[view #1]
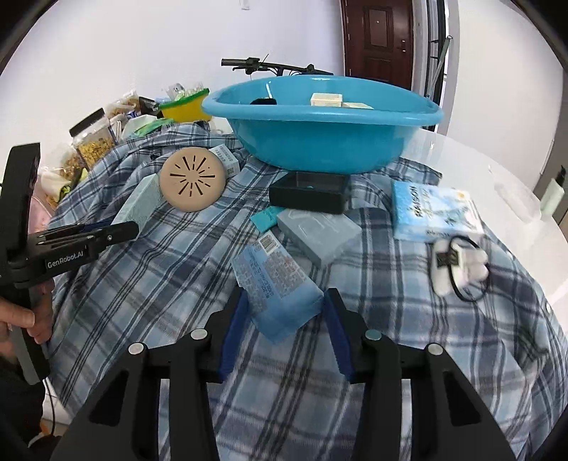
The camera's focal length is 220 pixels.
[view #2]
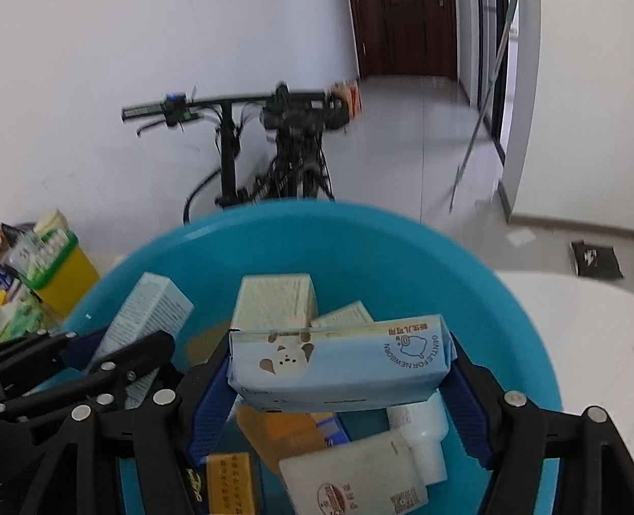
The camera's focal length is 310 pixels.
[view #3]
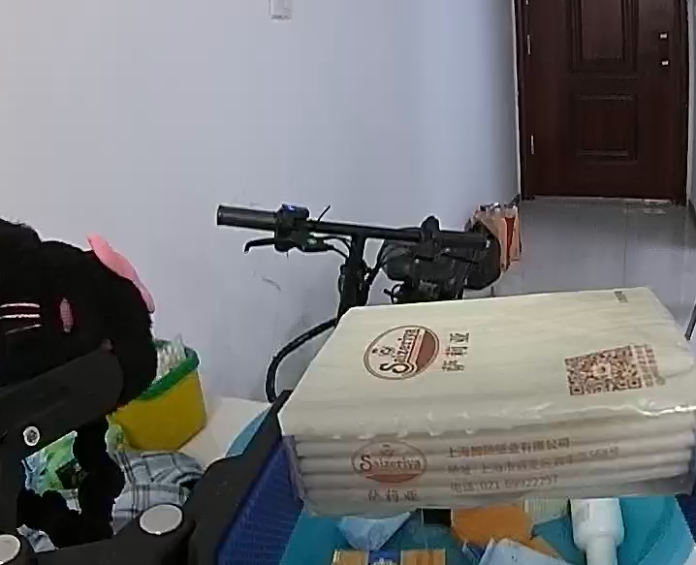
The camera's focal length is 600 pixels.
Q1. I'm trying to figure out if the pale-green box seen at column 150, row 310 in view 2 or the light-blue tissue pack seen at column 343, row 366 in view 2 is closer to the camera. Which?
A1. the light-blue tissue pack

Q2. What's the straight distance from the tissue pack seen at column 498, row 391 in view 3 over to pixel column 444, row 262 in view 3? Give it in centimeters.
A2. approx. 145 cm

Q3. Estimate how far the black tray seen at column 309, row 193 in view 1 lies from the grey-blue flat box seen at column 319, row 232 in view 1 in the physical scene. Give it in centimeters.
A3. approx. 4 cm

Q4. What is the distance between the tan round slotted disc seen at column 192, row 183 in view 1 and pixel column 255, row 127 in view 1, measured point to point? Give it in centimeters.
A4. approx. 10 cm

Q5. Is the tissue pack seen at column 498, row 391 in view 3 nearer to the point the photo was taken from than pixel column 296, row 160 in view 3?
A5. yes

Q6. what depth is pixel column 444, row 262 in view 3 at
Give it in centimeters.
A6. approx. 153 cm

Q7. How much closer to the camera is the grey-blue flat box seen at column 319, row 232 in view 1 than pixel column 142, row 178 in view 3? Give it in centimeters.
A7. 88 cm

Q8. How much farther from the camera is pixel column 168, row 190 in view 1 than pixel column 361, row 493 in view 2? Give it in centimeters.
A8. 9 cm

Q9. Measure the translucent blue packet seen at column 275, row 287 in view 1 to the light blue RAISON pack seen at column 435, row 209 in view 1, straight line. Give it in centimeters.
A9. approx. 15 cm

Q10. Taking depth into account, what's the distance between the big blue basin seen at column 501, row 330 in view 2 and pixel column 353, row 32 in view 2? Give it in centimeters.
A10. approx. 389 cm

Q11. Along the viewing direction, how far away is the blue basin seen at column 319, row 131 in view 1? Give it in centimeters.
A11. approx. 18 cm

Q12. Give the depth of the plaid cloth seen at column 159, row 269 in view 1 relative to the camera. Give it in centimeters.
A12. approx. 19 cm

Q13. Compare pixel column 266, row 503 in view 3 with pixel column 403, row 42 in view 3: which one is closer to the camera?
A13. pixel column 266, row 503 in view 3

